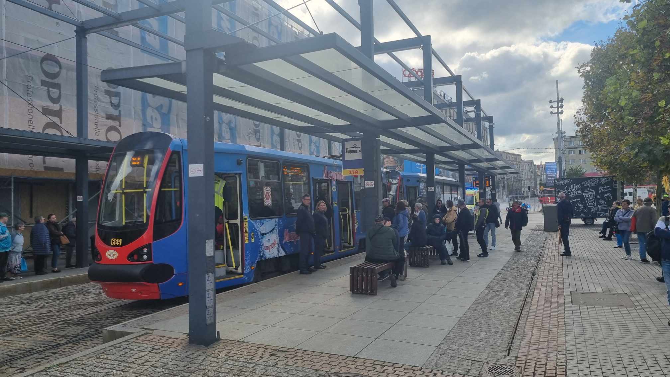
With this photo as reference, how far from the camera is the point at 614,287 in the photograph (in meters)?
9.35

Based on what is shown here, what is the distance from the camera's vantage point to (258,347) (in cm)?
590

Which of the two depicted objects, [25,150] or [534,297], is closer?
[534,297]

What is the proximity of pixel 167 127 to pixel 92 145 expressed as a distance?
857 centimetres

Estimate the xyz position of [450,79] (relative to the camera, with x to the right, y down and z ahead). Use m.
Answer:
(4.25, -4.00, 18.11)

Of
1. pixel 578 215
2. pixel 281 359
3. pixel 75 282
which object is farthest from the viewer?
pixel 578 215

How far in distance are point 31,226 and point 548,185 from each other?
179 ft

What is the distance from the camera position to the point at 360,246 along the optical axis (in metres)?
16.3

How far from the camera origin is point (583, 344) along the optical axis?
5.82 m

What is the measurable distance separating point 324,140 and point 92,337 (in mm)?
26624

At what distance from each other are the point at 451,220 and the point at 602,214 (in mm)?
18288

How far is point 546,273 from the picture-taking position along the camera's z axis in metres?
11.4

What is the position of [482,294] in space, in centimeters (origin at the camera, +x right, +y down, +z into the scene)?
(264, 191, 881)

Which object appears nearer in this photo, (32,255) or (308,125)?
(308,125)

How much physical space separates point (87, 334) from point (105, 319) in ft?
2.87

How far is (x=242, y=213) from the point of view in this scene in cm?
1002

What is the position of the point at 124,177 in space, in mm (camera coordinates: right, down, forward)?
(-3677, -200, 8570)

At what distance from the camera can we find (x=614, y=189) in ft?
89.7

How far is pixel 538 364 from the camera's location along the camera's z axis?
5168 mm

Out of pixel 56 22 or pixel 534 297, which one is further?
pixel 56 22

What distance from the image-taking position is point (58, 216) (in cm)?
1692

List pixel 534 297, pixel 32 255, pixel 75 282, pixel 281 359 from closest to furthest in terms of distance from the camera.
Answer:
pixel 281 359, pixel 534 297, pixel 75 282, pixel 32 255

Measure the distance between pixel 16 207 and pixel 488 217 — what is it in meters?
14.7
